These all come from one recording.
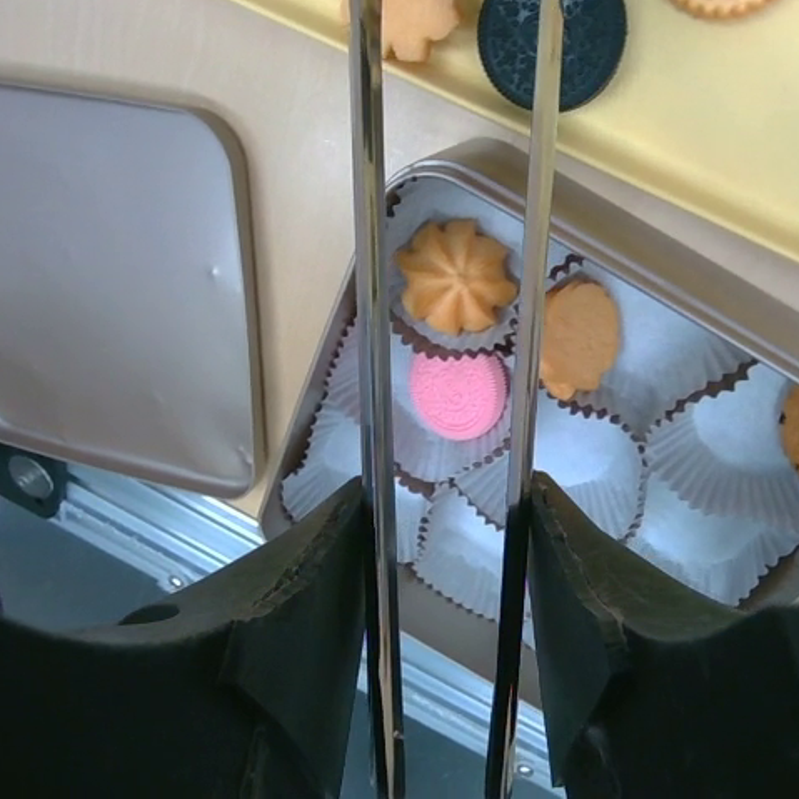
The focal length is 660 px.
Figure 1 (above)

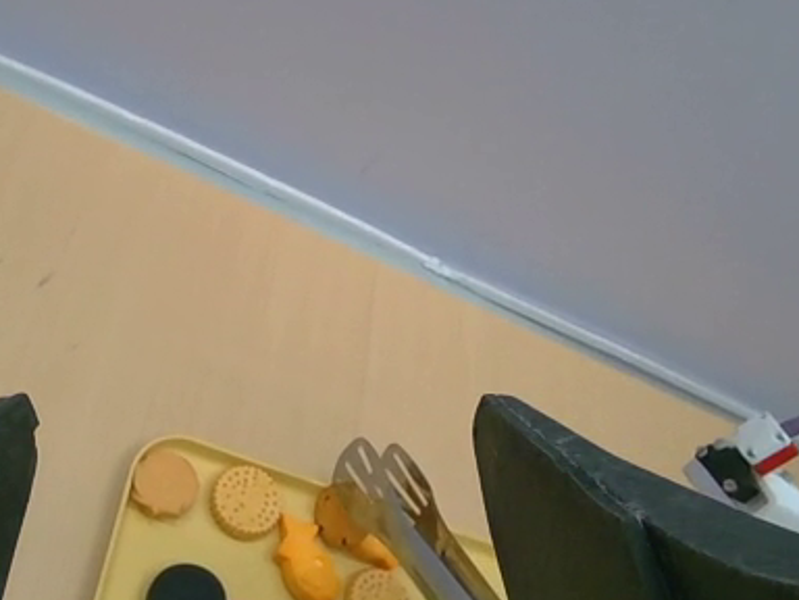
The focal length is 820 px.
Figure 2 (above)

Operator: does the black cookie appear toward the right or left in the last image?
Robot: Left
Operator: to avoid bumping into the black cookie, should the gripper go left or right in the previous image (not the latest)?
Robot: Left
